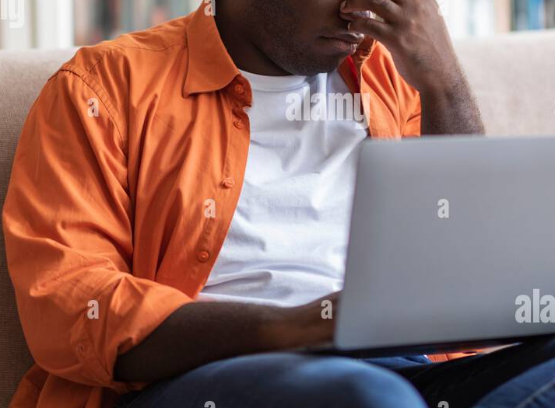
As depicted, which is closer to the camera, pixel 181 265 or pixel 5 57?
pixel 181 265

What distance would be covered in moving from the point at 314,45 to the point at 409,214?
415 millimetres

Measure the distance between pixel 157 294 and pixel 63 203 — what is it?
160 millimetres

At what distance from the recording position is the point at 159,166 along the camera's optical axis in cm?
128

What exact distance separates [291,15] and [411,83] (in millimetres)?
181

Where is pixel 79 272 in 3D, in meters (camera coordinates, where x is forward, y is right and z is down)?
(1.14, -0.20, 0.07)

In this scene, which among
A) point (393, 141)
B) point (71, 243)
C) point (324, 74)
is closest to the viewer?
point (393, 141)

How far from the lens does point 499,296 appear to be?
1053 mm

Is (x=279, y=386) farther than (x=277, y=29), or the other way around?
(x=277, y=29)

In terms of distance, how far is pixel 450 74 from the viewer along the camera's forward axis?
1.39 metres

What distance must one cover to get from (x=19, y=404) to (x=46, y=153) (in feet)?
0.97

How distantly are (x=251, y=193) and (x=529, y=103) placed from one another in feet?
1.74

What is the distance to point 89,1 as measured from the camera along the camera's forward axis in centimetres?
255

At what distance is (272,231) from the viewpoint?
4.24 ft

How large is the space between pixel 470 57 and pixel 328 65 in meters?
0.35

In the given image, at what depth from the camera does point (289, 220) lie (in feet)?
4.28

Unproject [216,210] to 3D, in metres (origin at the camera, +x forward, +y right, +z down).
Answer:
(1.27, -0.07, 0.01)

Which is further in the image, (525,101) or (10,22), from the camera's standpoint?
(10,22)

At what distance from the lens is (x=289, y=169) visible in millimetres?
1336

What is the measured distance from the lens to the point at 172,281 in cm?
126

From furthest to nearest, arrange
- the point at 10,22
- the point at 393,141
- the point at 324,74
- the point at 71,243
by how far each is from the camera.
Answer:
the point at 10,22 → the point at 324,74 → the point at 71,243 → the point at 393,141

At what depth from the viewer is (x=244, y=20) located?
4.53 ft

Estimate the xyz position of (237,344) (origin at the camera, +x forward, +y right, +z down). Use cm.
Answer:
(109, -4, 14)
